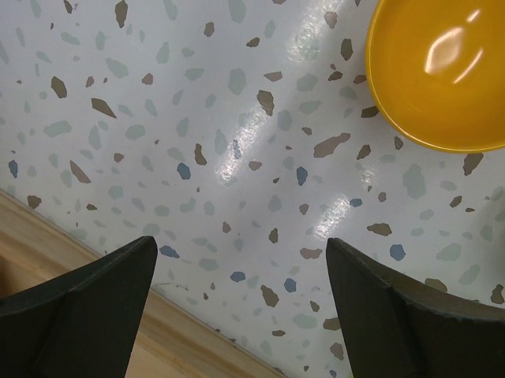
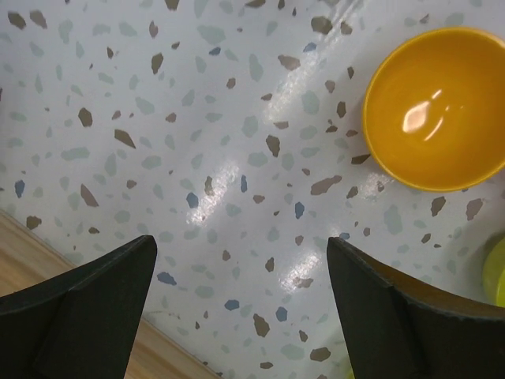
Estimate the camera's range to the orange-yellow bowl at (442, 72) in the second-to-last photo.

19.3 centimetres

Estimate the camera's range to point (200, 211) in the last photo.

30.4 centimetres

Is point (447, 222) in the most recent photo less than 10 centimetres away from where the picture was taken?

no

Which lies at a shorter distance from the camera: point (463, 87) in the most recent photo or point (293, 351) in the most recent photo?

point (463, 87) in the most recent photo

